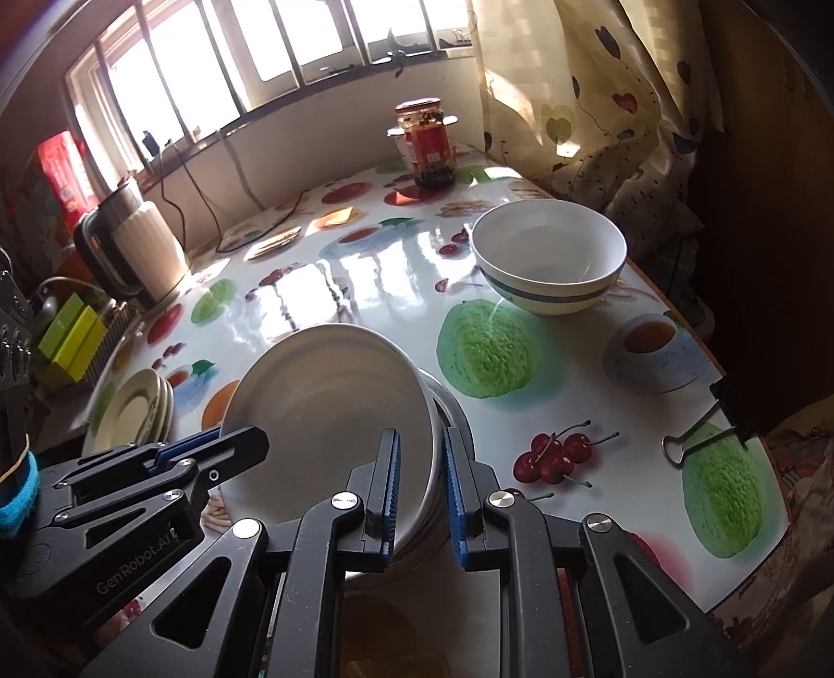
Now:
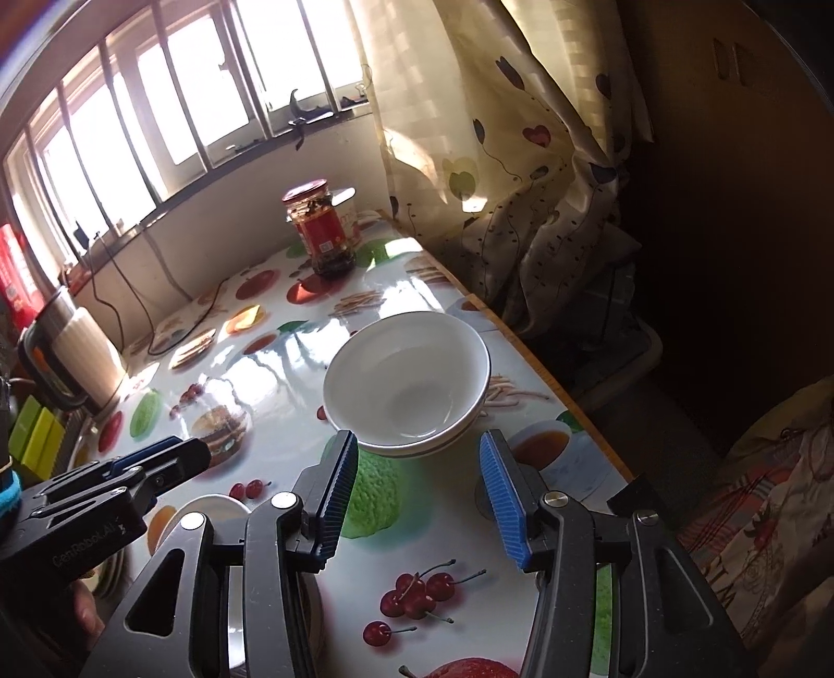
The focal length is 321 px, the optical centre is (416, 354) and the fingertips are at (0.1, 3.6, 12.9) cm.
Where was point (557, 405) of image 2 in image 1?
[662, 305]
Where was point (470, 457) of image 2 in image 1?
[595, 331]
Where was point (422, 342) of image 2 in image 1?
[553, 224]
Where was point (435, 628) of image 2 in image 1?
[573, 493]
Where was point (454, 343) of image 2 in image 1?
[585, 228]
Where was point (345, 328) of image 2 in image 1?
[455, 226]
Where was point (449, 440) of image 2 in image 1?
[586, 296]
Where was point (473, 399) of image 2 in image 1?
[609, 269]
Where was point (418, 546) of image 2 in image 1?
[554, 406]
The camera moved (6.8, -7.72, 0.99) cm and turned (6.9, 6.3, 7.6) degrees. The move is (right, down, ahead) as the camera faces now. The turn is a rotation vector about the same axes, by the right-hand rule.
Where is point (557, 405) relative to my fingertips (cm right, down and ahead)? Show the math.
Same point in image 1: (662, 305)
Lens distortion: too large to triangulate
Depth: about 22.0 cm
Right of the camera: about 10.5 cm
Down from the camera: about 3.8 cm
From the fingertips = (right, down, depth) - fingertips = (10.5, 3.8, 22.0) - (0.1, 3.6, 12.9) = (10.4, 0.2, 9.1) cm
Between the fingers? no
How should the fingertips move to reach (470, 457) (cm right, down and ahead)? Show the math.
Same point in image 1: (595, 331)
Lens distortion: too large to triangulate
Depth: about 21.2 cm
Right of the camera: about 3.7 cm
Down from the camera: about 7.1 cm
From the fingertips = (right, down, depth) - fingertips = (3.7, 7.1, 21.2) - (0.1, 3.6, 12.9) = (3.6, 3.5, 8.3) cm
Between the fingers? no
